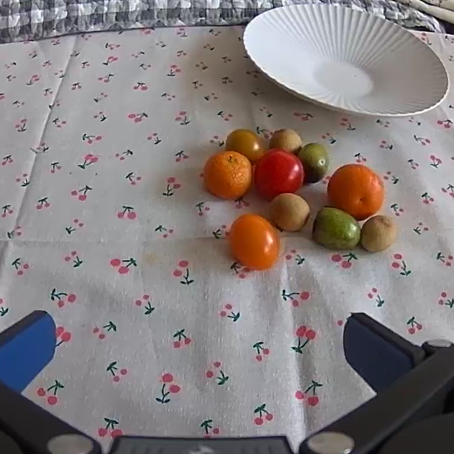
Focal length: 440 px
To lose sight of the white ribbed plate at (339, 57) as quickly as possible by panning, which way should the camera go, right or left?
left
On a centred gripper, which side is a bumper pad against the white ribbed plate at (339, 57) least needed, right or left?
left
